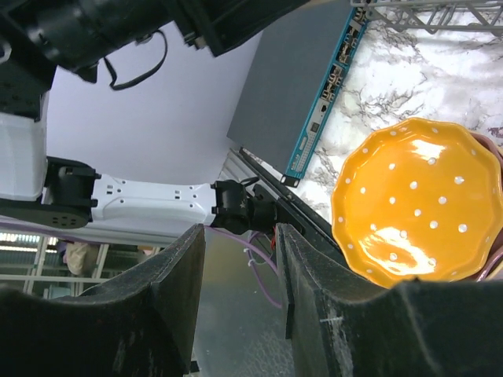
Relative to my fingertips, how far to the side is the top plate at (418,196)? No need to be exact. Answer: 0.19 metres to the right, more or less.
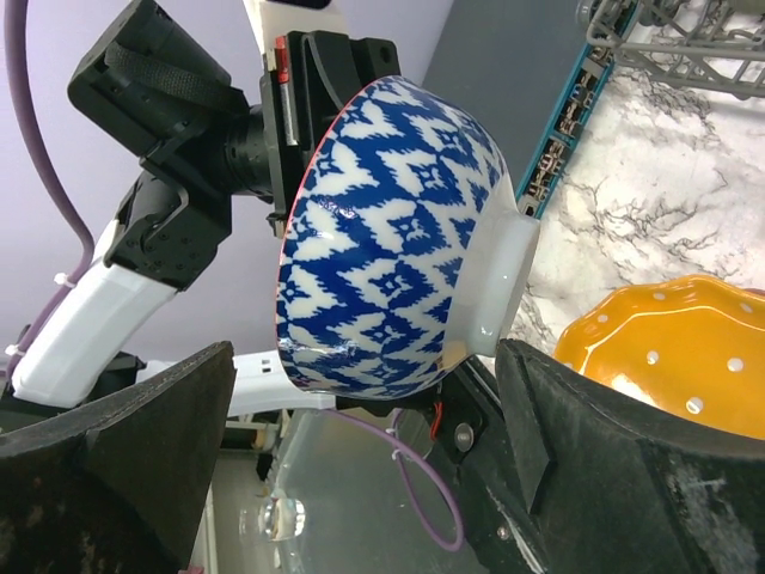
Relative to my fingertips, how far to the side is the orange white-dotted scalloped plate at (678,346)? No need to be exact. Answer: 0.19 metres to the right, more or less.
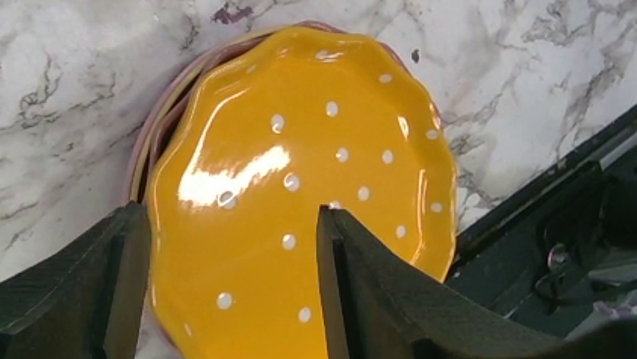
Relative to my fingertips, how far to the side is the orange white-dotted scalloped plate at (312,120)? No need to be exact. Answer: 0.03 metres to the right, more or less.
